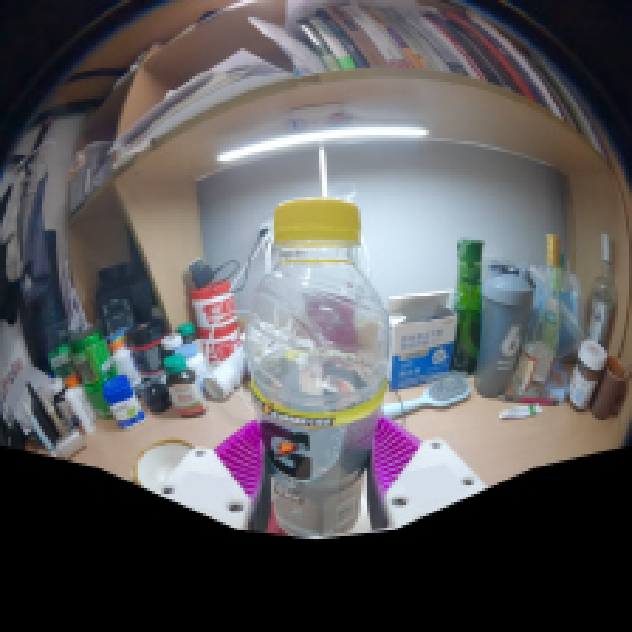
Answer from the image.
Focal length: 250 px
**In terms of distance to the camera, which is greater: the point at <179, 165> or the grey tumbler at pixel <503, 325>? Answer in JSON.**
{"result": "point at <179, 165>"}

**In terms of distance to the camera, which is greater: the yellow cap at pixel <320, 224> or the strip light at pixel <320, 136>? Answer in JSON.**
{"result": "strip light"}

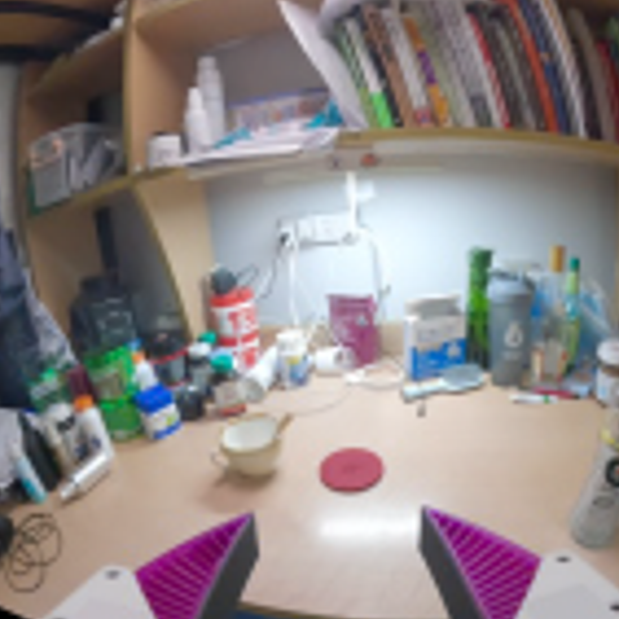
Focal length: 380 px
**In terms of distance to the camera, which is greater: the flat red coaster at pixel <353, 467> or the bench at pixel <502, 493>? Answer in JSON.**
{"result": "flat red coaster"}

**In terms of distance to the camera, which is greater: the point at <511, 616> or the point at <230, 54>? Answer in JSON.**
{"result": "point at <230, 54>"}

